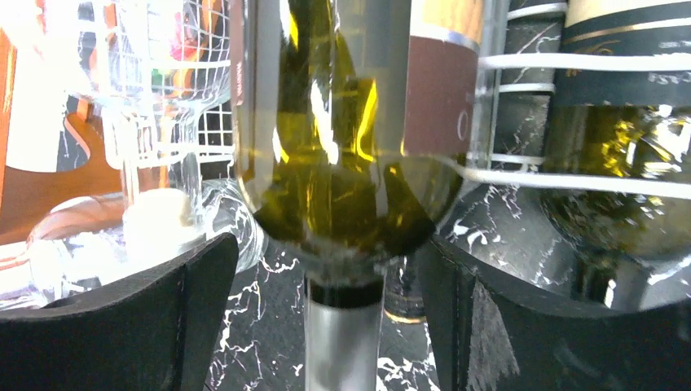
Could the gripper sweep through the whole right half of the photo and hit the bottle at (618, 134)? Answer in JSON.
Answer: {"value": "yes"}
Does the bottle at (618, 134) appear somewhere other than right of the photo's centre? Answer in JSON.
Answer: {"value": "no"}
